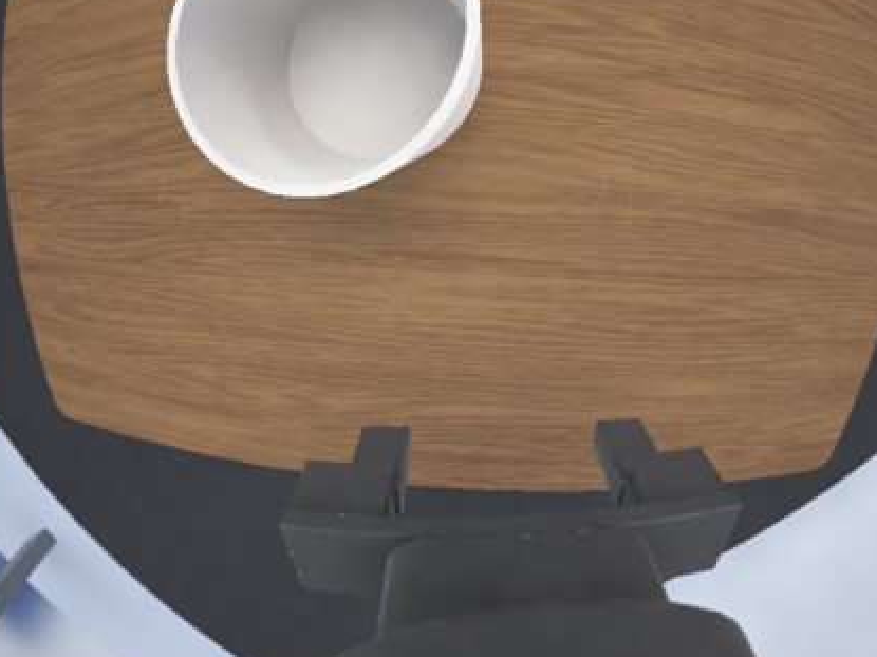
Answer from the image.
Question: What distance along the pointing axis separates the jaws from the mug, in inches?
Answer: 4 inches

Question: How far apart are the fingertips and pixel (829, 115), in inches?
Answer: 9 inches

Question: How far left or right of the fingertips is the mug, in inches?
Answer: left by 3 inches

Question: What direction, left or right, puts the gripper in line with pixel (434, 385)?
Answer: left

Question: From the gripper's perspective, how far above or below its aim is the mug, in inches?
Answer: up by 5 inches

Question: What is the remaining forward travel for the fingers to reach pixel (434, 385), in inches?
Answer: 4 inches

